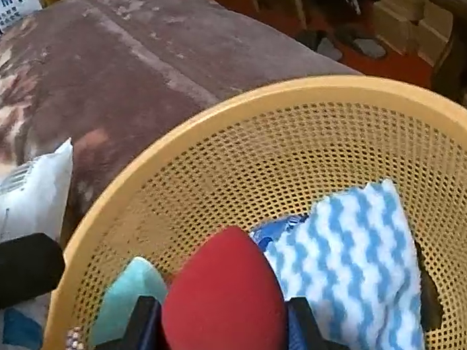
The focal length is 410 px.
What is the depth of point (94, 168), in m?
0.449
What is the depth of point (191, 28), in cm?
58.3
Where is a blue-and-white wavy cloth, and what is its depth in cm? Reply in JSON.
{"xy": [355, 282], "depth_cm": 18.5}
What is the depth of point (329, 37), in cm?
139.5
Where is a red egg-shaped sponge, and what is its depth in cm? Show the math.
Pixel: (222, 314)
Edges: (159, 316), (287, 325)
Size in pixels = sqrt((287 - 159)^2 + (325 - 316)^2) = 128 px
Physical size ≈ 3.4 cm
Distance = focal length * physical size / size in pixels = 410 * 3.4 / 128 = 10.9 cm
